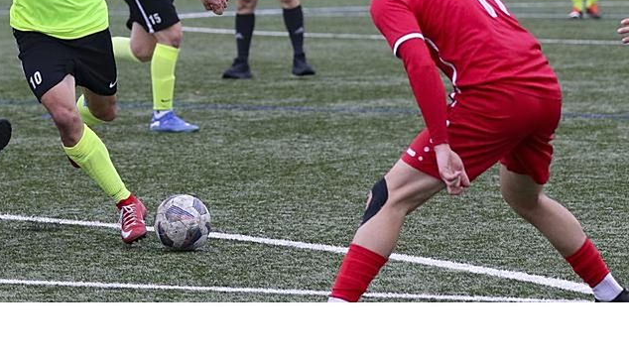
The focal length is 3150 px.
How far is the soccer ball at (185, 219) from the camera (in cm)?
1301.6
